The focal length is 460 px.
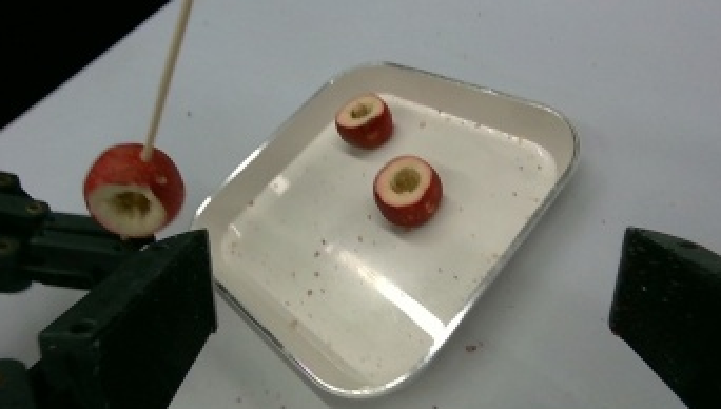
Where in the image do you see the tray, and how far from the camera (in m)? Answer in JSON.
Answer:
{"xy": [557, 131], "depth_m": 0.196}

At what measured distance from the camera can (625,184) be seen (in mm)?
186

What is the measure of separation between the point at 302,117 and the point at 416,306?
0.135 meters

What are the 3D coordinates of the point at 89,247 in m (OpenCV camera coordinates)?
(-0.099, 0.016, 0.169)

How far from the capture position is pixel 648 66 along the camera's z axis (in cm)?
21.8

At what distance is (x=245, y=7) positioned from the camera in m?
0.426

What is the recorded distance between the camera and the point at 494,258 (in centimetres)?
18.3

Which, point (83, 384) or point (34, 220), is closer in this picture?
point (83, 384)

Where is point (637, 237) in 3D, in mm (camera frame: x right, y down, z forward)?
(53, 6, 86)

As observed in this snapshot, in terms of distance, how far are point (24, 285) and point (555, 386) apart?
0.624ft

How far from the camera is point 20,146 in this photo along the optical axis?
1.361ft

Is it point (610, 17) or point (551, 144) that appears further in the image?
point (610, 17)

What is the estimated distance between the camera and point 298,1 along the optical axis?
0.394 metres

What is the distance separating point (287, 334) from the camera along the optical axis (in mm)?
194

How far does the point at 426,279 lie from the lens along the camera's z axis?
0.617 ft

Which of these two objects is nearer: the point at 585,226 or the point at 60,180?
the point at 585,226

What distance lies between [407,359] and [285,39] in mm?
279

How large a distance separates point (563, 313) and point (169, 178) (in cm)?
14.6
